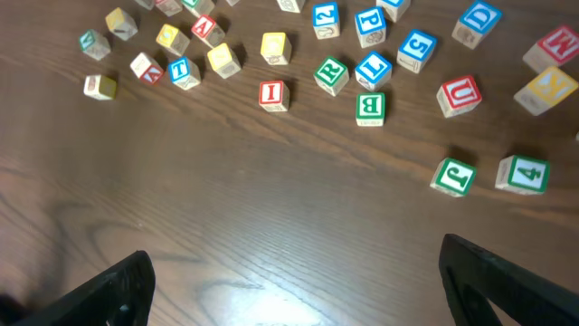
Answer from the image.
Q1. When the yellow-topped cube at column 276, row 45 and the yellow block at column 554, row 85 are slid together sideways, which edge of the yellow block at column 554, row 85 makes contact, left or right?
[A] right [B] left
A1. B

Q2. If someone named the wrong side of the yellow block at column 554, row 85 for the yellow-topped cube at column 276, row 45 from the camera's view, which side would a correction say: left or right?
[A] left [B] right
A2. A

